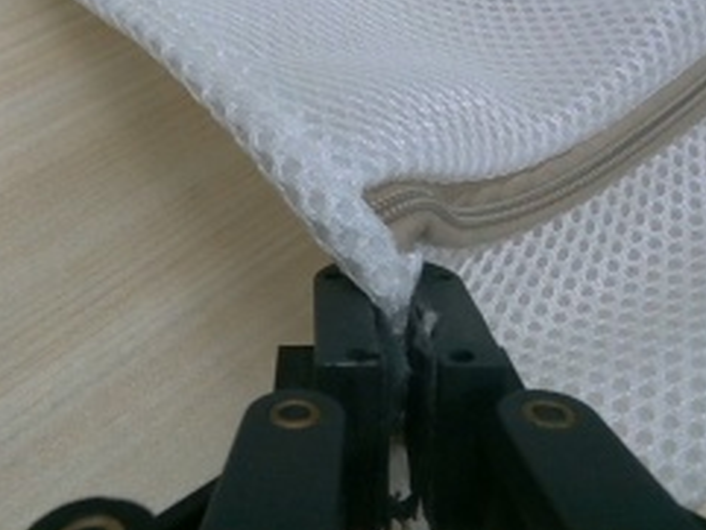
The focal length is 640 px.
front-most of point (235,224), point (54,405): point (54,405)
the beige zipper near (648,139) depth (from camera): 16.6 cm
measured depth of point (92,382): 12.5 cm
farther from camera (point (596,288) vs point (379,36)): point (379,36)
Distance (point (235,224), the beige zipper near (648,139)): 10.8 cm
point (684,118) distance to camera: 17.0 cm
point (560,183) distance to camera: 15.0 cm
